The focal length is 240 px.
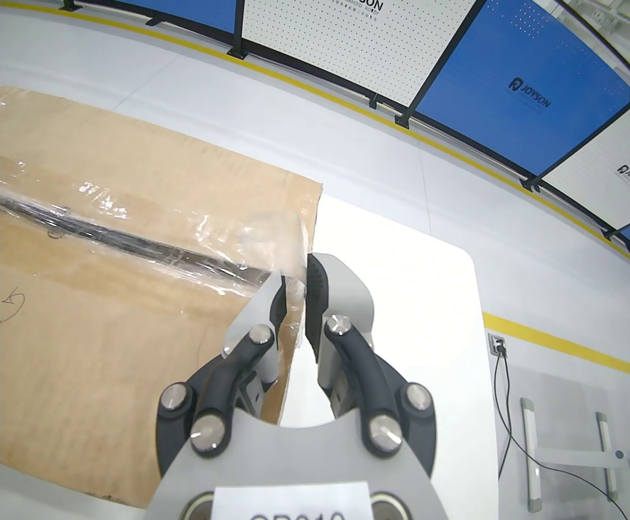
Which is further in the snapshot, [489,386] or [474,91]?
[474,91]

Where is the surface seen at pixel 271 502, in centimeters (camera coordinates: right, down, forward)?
(-0.7, 4.9, 4.7)

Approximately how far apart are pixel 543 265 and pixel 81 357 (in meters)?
2.521

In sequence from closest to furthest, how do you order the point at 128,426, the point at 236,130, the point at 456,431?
the point at 128,426
the point at 456,431
the point at 236,130

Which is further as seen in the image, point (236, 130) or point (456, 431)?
point (236, 130)

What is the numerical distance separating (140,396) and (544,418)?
1.800 m

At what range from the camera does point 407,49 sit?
1600 millimetres

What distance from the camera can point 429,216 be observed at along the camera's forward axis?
1561 millimetres

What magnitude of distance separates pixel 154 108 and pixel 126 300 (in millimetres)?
1633

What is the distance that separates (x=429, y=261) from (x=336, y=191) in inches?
41.27

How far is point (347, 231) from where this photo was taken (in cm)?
42.3

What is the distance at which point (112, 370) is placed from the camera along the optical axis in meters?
0.116

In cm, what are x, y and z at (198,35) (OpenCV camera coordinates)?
(-87.3, -182.1, 175.5)

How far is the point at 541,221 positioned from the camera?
2015mm

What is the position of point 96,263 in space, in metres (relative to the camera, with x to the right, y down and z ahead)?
(-0.121, 0.001, 0.133)

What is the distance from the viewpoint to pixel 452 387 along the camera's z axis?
1.159 ft

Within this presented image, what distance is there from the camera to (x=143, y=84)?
1.326 m

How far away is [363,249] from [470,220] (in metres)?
1.699

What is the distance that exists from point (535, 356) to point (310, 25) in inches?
103.95

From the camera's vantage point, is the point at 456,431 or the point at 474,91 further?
the point at 474,91

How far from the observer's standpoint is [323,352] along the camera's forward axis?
0.275 ft

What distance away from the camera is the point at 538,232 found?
6.283 feet

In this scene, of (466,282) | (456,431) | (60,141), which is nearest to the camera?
(60,141)
